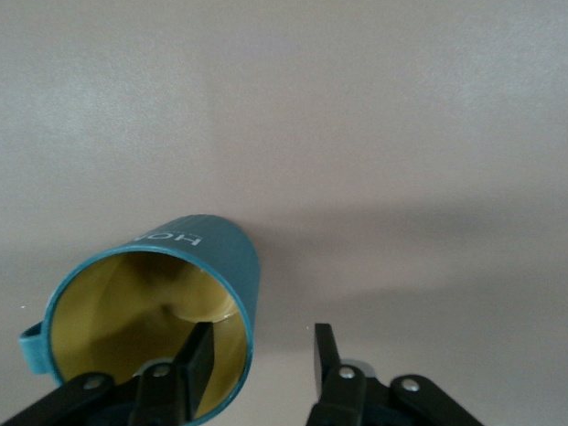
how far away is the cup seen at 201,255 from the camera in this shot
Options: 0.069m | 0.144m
0.144m
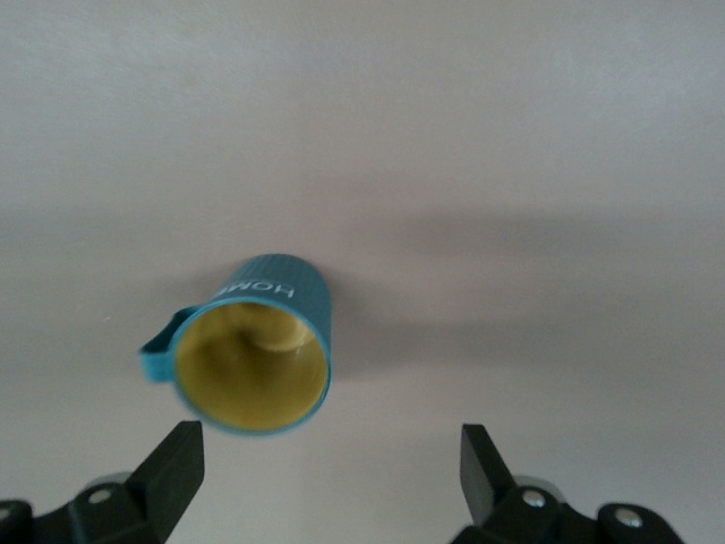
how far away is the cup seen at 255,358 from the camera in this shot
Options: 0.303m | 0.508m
0.303m
